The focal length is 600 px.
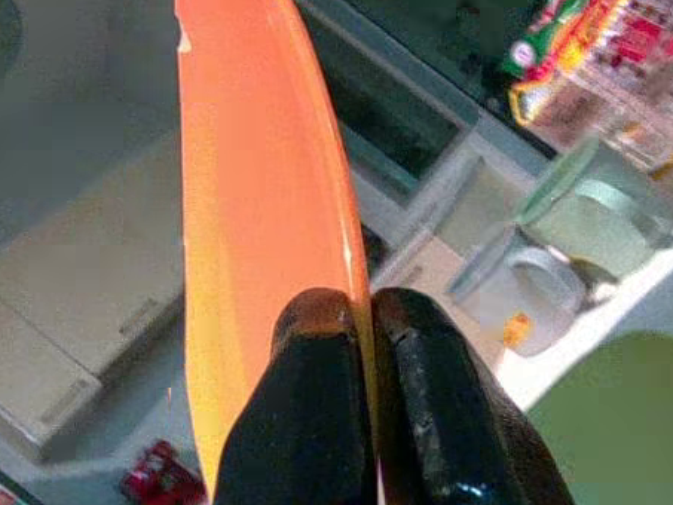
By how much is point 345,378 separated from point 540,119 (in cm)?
50.3

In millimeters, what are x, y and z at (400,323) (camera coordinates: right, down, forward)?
(8, 9, 78)

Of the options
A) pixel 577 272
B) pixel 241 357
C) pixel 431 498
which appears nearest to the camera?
pixel 431 498

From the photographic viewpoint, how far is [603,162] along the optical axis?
40.8 centimetres

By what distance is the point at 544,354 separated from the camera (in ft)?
1.502

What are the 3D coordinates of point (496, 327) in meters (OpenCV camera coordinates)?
(0.124, 0.059, 0.468)

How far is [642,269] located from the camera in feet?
1.364

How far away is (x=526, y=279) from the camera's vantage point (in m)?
0.446

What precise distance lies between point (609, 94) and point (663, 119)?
1.74 inches

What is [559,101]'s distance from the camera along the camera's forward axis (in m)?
0.504

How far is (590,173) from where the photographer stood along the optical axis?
405mm

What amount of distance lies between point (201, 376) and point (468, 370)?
6.83 inches

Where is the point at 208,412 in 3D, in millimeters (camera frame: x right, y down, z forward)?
(-48, 60, 221)

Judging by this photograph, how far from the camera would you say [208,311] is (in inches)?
8.79

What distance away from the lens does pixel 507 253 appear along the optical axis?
445 millimetres

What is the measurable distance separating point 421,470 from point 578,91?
494 mm

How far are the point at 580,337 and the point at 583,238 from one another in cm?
7.1

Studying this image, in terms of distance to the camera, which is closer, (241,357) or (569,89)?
(241,357)

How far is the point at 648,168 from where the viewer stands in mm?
495

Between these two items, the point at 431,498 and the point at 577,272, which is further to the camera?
the point at 577,272

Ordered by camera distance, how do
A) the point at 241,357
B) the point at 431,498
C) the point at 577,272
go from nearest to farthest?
the point at 431,498, the point at 241,357, the point at 577,272

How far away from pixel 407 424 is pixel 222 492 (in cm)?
2.1
